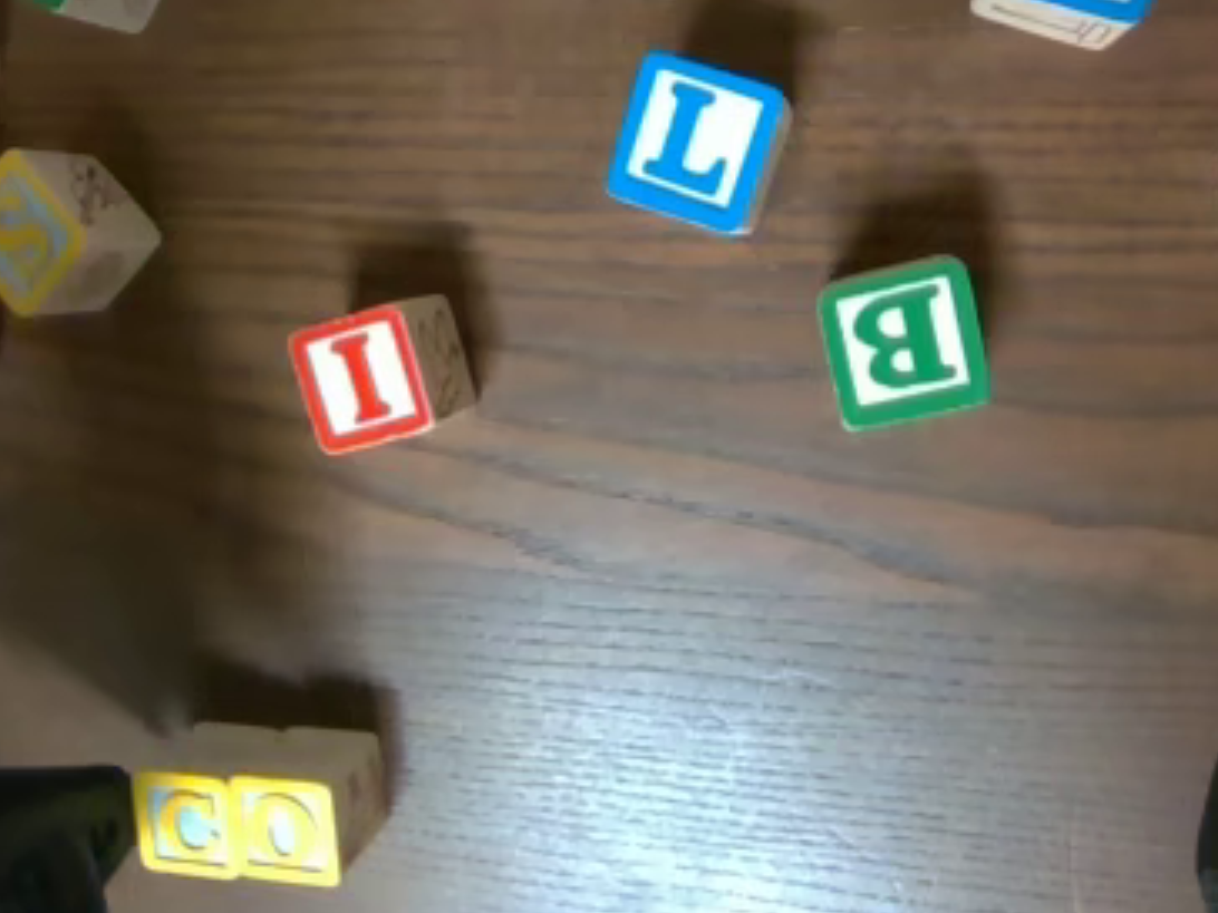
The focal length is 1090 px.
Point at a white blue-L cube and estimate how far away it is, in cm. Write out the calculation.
Location: (701, 145)
Opposite edges: (676, 219), (722, 72)
Span in pixels = √((722 - 676)² + (219 - 72)²) = 154 px
Physical span ≈ 3.0 cm
Distance = focal length · physical span / span in pixels = 1090 · 3.0 / 154 = 21.2 cm
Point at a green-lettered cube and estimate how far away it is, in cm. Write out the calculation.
Location: (901, 312)
Opposite edges: (889, 270), (920, 421)
Span in pixels = √((920 - 889)² + (421 - 270)²) = 154 px
Physical span ≈ 3.1 cm
Distance = focal length · physical span / span in pixels = 1090 · 3.1 / 154 = 21.9 cm
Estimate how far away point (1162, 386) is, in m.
0.238
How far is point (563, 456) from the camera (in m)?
0.274
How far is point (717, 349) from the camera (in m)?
0.259
